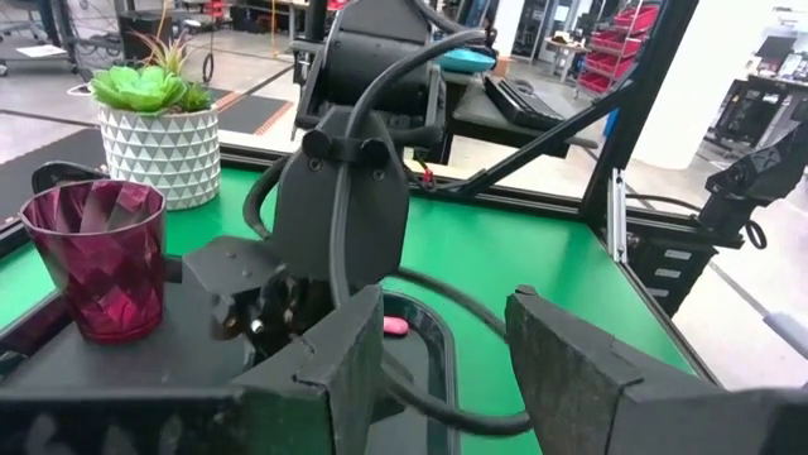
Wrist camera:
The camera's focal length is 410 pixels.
How far are the gripper fingertips from the tray located at column 52, row 360?

approx. 0.388 m

How far off is the cup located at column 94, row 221 from the hand's fingertips?

approx. 0.401 m

